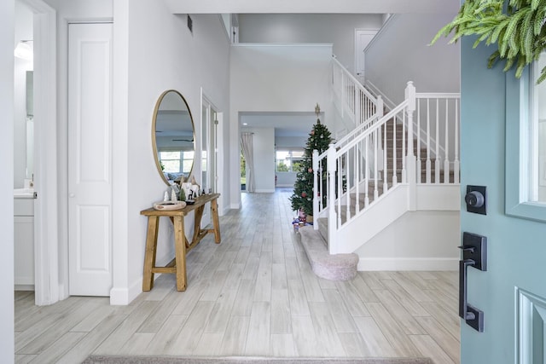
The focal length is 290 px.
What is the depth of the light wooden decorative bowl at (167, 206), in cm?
261.7
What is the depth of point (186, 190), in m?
3.172
